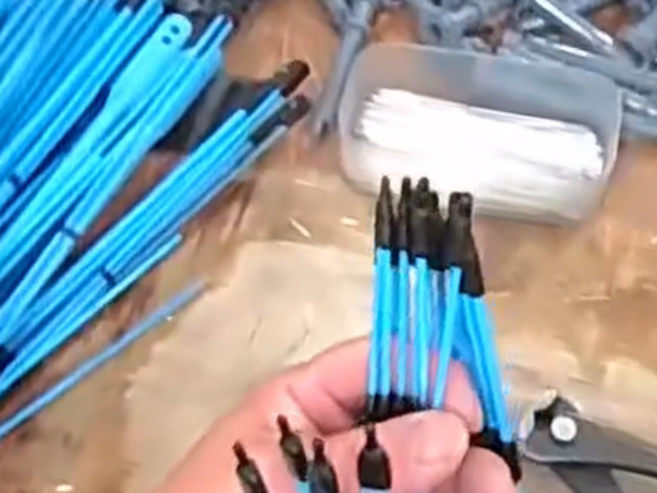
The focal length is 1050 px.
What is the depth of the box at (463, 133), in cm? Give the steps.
Edges: (338, 113), (617, 151)
Real span ≈ 12.7 cm
Span in the image = √((617 - 338)² + (151 - 113)²) = 282 px
Depth = focal length · real span / span in the image = 1050 · 12.7 / 282 = 47.3 cm
